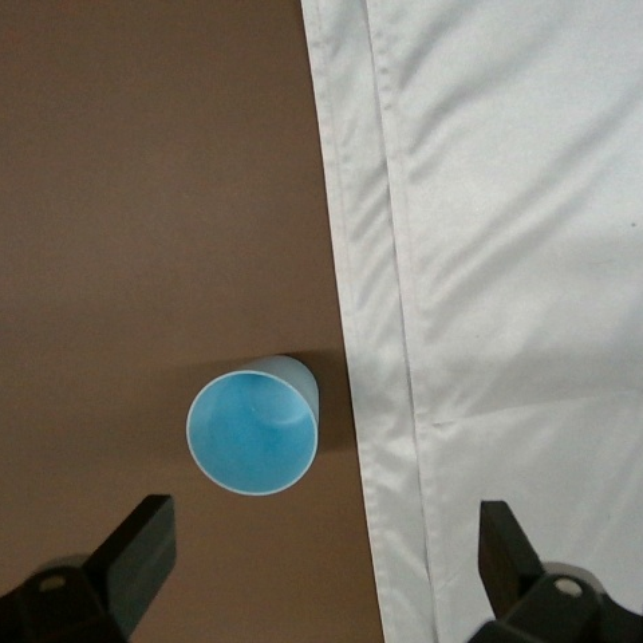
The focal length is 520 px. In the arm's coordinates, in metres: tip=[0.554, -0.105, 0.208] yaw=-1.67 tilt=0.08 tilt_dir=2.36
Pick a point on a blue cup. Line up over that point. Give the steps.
Blue cup: at (252, 432)
Where the gripper would land: (360, 370)
Offset right in the picture ~ -0.076 m
Offset up in the picture ~ -0.040 m
Picture right, in the arm's axes = (cos(yaw), sin(yaw)) = (cos(-1.67), sin(-1.67)) = (-0.099, -0.995)
Picture up, in the arm's axes = (-sin(yaw), cos(yaw)) = (0.995, -0.099)
Move = offset right * picture right + offset up * picture up = -0.076 * (-0.099, -0.995) + (-0.040) * (0.995, -0.099) = (-0.032, 0.080) m
New position = tip + move = (0.554, -0.105) + (-0.032, 0.080) = (0.522, -0.025) m
Distance to move = sqrt((-0.032)**2 + 0.080**2) = 0.086 m
Lined up before the move (within 0.02 m)? 0.086 >= 0.02, so no
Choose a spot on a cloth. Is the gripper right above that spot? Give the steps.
Cloth: at (571, 268)
Where the gripper would land: (360, 370)
Offset right in the picture ~ 0.145 m
Offset up in the picture ~ 0.071 m
Picture right, in the arm's axes = (cos(yaw), sin(yaw)) = (cos(-1.67), sin(-1.67)) = (-0.099, -0.995)
Picture up, in the arm's axes = (-sin(yaw), cos(yaw)) = (0.995, -0.099)
Move = offset right * picture right + offset up * picture up = 0.145 * (-0.099, -0.995) + 0.071 * (0.995, -0.099) = (0.056, -0.151) m
New position = tip + move = (0.554, -0.105) + (0.056, -0.151) = (0.610, -0.256) m
Distance to move = sqrt(0.056**2 + (-0.151)**2) = 0.161 m
Lined up (within 0.02 m)? 0.161 >= 0.02, so no
